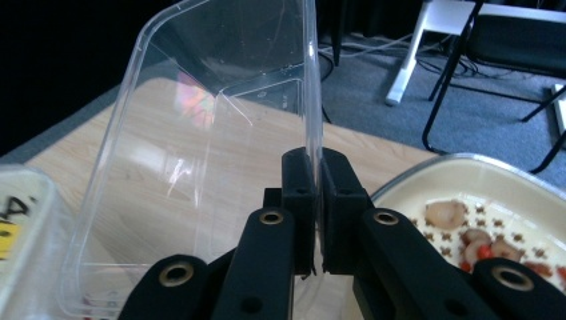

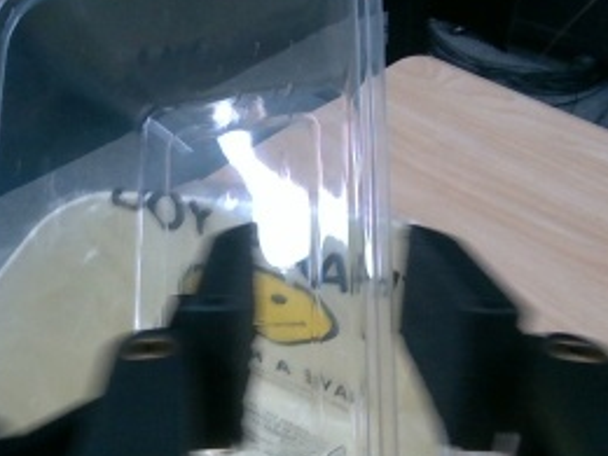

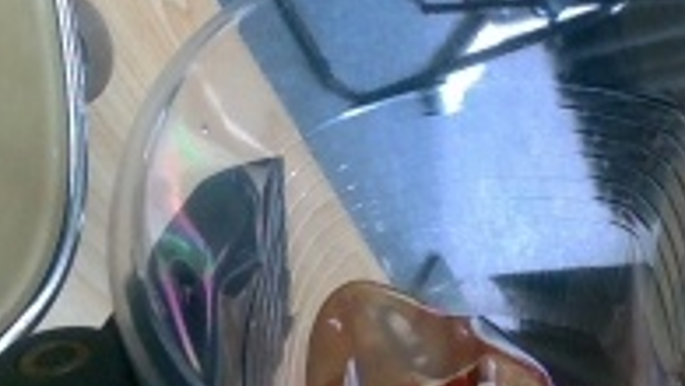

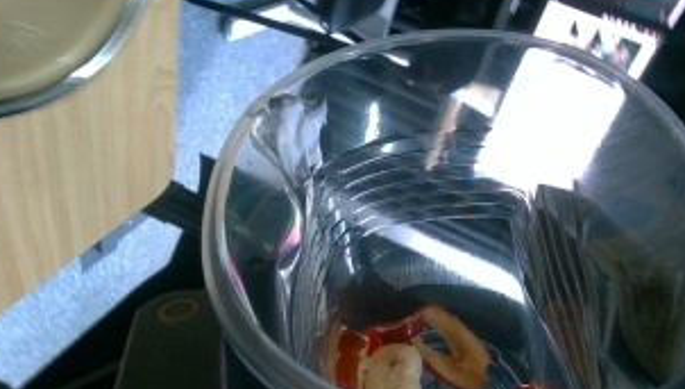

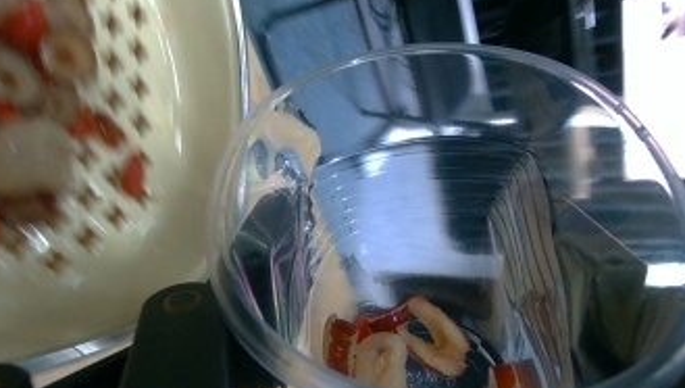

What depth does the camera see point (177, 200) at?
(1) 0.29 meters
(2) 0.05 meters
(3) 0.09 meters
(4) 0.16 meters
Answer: (4)
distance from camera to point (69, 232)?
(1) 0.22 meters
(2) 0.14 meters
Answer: (2)
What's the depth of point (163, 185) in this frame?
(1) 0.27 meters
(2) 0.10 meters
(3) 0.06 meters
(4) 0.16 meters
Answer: (4)
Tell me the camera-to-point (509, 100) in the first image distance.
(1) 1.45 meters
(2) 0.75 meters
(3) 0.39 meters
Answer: (1)
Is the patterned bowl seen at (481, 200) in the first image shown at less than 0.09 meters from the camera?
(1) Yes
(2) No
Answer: (2)
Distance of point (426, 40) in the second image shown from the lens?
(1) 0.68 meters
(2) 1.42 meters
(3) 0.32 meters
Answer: (2)
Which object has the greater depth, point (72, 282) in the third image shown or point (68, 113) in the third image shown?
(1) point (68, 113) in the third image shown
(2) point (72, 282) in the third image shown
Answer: (2)
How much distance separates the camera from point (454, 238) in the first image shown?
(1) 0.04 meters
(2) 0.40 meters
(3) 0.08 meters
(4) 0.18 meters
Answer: (4)
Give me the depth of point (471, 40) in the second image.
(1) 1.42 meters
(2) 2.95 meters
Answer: (1)
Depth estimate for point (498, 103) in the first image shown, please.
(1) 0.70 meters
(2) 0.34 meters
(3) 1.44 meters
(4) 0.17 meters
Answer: (3)
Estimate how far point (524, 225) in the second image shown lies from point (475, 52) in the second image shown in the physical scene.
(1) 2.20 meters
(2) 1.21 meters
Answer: (2)
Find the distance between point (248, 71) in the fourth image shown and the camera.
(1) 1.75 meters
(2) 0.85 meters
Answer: (1)
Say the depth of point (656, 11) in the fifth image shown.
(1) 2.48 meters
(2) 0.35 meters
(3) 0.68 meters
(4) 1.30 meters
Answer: (4)
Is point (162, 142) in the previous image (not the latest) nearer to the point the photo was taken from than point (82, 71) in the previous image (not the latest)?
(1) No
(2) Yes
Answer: (1)
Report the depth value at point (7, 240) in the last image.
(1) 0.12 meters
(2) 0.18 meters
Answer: (1)
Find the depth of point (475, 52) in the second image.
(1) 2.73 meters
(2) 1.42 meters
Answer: (2)
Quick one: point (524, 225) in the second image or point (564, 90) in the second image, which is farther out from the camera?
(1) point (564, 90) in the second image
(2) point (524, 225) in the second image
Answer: (1)
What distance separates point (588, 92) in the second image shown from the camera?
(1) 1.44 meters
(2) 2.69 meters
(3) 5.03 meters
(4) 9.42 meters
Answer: (1)
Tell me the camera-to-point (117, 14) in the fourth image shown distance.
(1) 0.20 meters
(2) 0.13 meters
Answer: (2)
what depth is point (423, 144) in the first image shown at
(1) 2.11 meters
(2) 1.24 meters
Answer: (2)
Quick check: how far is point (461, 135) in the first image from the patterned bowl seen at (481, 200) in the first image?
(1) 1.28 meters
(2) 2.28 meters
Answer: (1)
